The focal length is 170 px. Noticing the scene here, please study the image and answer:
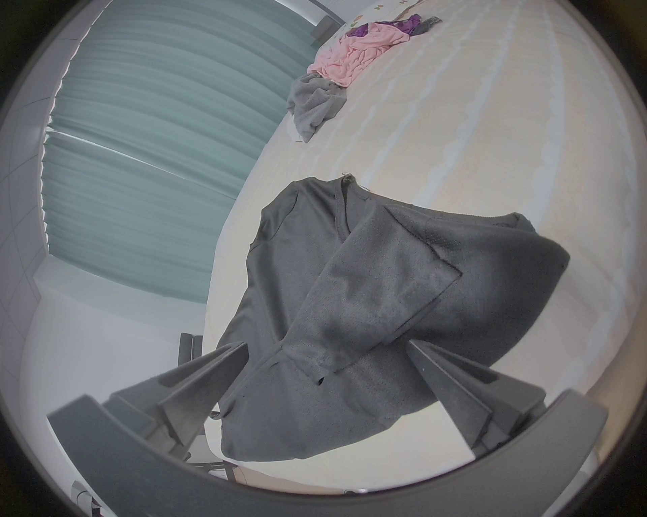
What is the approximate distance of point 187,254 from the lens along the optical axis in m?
1.713

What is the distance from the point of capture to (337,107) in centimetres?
29.7

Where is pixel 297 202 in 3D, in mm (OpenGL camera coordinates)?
(-42, 93, -276)

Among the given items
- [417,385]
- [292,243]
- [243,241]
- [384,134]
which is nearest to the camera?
[417,385]

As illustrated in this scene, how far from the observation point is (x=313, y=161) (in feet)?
0.989

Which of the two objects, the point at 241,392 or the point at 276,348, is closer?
the point at 276,348

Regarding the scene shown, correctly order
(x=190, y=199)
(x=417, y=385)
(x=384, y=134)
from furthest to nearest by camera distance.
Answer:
1. (x=190, y=199)
2. (x=384, y=134)
3. (x=417, y=385)

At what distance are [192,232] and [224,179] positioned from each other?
0.692 metres

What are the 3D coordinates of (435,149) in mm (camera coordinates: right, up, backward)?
(101, 98, -125)

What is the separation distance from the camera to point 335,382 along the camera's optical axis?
0.410 feet

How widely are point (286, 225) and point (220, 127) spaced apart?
1.494 m

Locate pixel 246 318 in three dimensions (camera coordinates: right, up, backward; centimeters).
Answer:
(-14.8, -11.6, -31.1)

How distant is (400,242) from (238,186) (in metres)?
1.694

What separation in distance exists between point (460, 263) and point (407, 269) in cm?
3.4

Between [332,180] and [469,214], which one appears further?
[332,180]

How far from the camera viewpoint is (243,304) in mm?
344

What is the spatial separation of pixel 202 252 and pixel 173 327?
1047 millimetres

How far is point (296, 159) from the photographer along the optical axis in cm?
38.2

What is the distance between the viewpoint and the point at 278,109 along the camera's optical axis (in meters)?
1.149

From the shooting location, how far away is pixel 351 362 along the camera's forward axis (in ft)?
0.399

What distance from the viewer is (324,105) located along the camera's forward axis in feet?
0.978

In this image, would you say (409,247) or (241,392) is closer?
(409,247)

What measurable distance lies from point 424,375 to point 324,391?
0.318 feet
